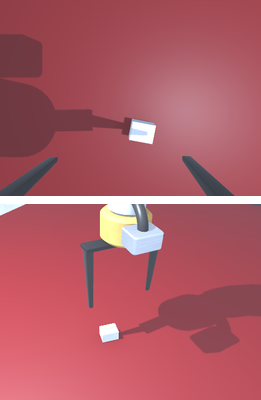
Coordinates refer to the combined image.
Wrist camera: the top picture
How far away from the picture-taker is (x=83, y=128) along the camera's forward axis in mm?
198

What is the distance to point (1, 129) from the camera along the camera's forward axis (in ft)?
0.64

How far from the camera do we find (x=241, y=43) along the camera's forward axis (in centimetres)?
19.9

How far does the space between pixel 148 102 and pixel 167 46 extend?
0.256 feet

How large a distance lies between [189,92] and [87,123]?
5.55 inches

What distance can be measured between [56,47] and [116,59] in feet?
0.26

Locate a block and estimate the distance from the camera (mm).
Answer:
(142,131), 178 mm

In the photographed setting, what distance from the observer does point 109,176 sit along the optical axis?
201 millimetres

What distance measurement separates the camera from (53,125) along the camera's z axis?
0.20 m

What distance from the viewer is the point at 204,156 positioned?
0.20 meters

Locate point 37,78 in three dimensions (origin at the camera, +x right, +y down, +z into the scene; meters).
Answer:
(-0.120, -0.025, 0.194)

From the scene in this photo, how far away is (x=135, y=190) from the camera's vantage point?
0.20 meters

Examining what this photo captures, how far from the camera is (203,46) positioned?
0.20 m

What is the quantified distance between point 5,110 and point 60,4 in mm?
153

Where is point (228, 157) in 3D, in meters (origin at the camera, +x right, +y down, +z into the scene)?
(0.133, 0.081, 0.204)
